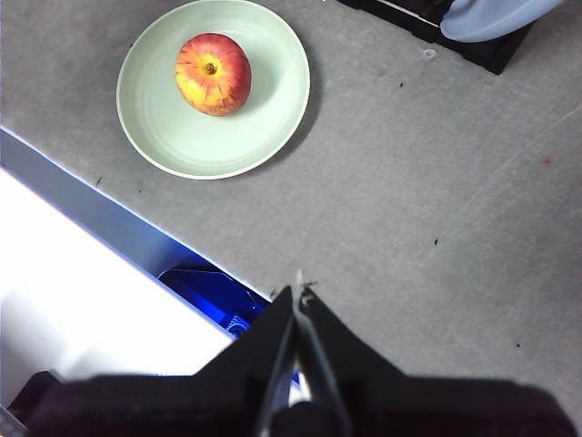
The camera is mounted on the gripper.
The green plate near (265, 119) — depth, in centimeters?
42.2cm

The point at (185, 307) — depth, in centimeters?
39.3cm

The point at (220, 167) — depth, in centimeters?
41.2cm

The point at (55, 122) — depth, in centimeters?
44.5cm

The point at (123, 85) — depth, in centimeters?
42.2cm

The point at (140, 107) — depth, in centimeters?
42.6cm

